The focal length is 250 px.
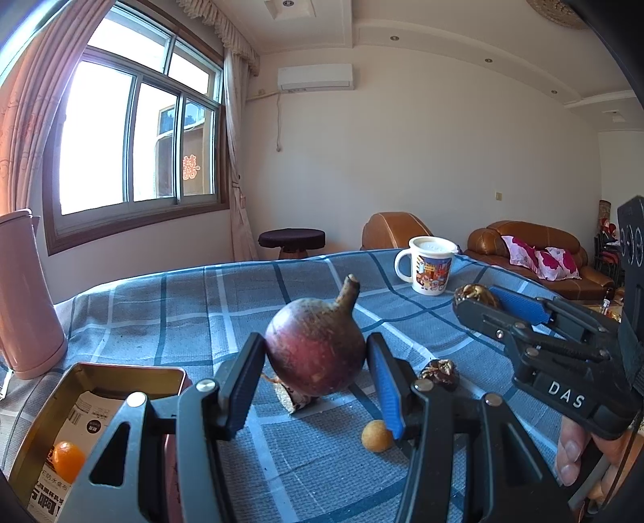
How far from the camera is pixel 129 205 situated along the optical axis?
3.591 ft

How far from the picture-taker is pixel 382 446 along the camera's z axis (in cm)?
14.6

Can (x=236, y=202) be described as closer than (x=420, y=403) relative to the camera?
No

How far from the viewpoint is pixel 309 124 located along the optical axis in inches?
87.20

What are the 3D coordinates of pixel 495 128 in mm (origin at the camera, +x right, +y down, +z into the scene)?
(2101, -1705, 1893)

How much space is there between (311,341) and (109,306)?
403 millimetres

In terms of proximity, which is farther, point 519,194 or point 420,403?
point 519,194

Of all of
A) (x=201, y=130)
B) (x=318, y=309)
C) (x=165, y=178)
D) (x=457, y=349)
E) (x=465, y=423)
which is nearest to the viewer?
(x=465, y=423)

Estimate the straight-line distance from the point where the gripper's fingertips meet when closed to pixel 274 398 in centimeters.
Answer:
12.5

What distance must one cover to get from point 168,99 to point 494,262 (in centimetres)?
303.3

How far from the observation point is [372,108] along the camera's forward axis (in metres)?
2.077

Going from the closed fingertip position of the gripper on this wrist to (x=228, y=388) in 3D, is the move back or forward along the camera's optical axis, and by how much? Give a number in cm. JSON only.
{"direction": "back", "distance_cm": 5.4}

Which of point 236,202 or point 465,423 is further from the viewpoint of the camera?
point 236,202

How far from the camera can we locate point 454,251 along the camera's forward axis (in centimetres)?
40.9

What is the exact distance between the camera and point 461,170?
84.36 inches

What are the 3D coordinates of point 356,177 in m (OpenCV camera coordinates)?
(0.426, -0.995, 2.342)

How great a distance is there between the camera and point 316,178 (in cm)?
239.3

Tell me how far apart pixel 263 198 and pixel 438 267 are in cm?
237.2

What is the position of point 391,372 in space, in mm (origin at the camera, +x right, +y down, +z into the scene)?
(29, 37, 85)

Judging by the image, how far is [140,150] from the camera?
3.722 ft

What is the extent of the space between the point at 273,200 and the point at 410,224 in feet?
5.191

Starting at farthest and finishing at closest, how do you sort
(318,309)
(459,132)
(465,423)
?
(459,132), (318,309), (465,423)

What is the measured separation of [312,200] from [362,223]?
57.1 centimetres

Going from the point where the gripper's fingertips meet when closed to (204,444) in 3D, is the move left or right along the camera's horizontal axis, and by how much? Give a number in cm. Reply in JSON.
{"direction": "left", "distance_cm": 3.0}

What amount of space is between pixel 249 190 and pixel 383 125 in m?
1.582

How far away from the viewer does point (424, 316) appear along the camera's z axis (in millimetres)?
372

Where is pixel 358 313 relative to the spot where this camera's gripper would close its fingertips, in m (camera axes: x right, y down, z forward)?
(0.070, 0.026, 0.256)
